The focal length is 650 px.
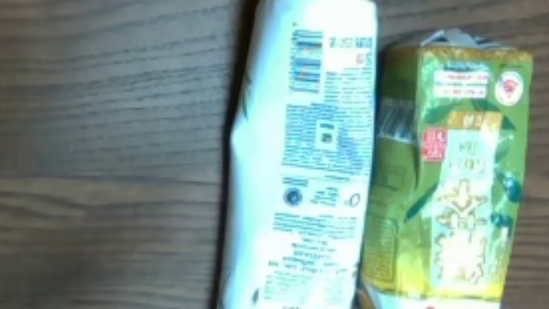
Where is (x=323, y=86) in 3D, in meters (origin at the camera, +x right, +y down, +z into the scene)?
(0.019, -0.027, 0.265)

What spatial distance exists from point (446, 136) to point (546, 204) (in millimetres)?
106

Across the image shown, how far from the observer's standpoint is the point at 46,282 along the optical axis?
0.278m

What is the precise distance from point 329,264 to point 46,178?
128mm

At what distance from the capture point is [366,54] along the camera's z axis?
267 mm

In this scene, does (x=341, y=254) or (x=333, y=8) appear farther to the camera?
(x=341, y=254)

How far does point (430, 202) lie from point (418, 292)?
0.040 metres

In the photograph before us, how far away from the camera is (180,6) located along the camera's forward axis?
0.284m

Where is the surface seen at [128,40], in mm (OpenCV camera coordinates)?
(-65, -50, 279)

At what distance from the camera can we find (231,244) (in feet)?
0.937

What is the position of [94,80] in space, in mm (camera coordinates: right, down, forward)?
(-79, -32, 276)

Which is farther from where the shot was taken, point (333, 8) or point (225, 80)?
point (225, 80)

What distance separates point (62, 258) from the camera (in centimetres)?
27.9

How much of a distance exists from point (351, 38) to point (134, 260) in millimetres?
135

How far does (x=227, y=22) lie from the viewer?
0.291m

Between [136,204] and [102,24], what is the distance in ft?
0.264

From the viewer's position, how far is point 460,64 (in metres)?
0.272

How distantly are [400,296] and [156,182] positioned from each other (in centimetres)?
11.6

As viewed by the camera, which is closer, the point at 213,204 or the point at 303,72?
the point at 303,72

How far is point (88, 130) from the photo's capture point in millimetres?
277

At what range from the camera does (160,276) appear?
292 millimetres
